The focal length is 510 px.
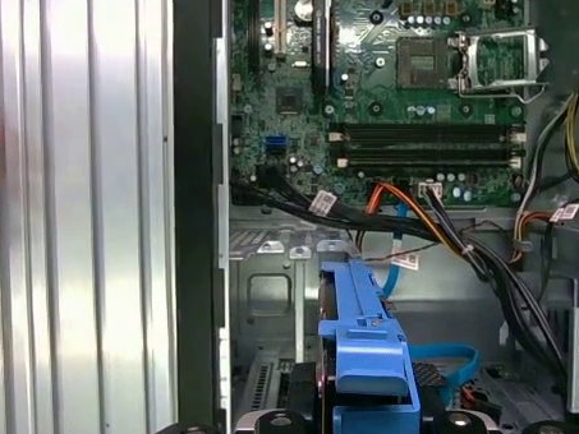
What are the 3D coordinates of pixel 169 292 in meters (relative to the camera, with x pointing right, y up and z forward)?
(-0.103, -0.066, 0.453)

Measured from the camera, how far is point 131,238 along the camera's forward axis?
0.45 m

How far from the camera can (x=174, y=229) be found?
26.6 cm

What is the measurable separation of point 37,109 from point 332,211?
274 millimetres

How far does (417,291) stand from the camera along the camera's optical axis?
440 mm

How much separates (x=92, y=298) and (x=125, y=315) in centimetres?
3.2

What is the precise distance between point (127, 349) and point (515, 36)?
16.56 inches

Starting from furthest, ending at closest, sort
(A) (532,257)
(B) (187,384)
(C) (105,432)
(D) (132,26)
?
(C) (105,432), (D) (132,26), (A) (532,257), (B) (187,384)

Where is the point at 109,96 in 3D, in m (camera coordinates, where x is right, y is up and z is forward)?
(-0.152, 0.103, 0.437)

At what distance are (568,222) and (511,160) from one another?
0.08m

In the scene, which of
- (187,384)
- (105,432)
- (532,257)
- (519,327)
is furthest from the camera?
(105,432)

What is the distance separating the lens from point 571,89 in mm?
378

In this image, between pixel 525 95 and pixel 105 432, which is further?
pixel 105 432

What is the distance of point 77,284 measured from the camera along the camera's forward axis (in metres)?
0.45

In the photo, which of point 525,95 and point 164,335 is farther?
point 164,335

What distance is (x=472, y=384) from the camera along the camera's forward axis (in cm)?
42.2

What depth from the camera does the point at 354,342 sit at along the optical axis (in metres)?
0.14

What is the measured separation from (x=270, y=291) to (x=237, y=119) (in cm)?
14.8

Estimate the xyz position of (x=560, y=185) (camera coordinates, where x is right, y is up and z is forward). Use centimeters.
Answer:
(23.2, 2.7, 41.6)

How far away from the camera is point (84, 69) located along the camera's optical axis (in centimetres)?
43.6

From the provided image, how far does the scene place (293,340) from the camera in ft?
1.45

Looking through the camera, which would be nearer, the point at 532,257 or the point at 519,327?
the point at 519,327
